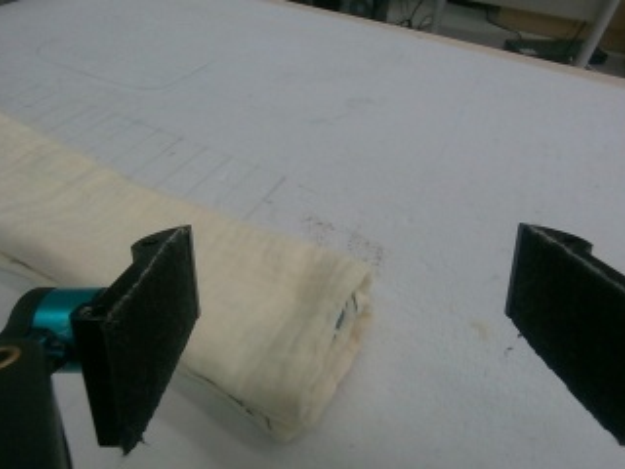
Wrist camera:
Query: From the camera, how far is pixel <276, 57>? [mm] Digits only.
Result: 369
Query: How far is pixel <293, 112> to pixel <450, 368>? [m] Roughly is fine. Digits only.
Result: 0.21
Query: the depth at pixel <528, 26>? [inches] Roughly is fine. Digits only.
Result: 89
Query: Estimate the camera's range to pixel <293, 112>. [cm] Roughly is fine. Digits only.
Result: 31
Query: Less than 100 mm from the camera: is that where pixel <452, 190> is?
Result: no
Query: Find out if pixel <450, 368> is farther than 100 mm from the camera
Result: yes
